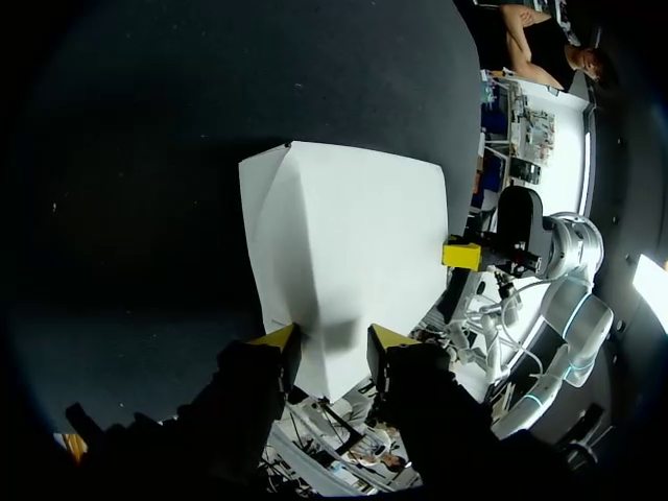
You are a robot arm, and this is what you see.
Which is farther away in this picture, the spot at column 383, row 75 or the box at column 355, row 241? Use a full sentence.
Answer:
Of the spot at column 383, row 75 and the box at column 355, row 241, the one sitting further away is the spot at column 383, row 75.
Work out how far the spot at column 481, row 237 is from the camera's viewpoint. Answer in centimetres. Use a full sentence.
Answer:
Along the camera's viewing axis, the spot at column 481, row 237 is 25.1 cm out.
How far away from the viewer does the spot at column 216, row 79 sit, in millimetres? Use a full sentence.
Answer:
The spot at column 216, row 79 is at a depth of 77 mm.
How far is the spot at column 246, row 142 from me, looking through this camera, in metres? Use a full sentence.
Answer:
Seen from the camera, the spot at column 246, row 142 lies at a depth of 0.104 m.
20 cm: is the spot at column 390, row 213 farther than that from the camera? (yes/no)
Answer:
No
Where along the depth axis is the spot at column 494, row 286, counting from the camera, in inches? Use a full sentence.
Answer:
The spot at column 494, row 286 has a depth from the camera of 130.3 in.
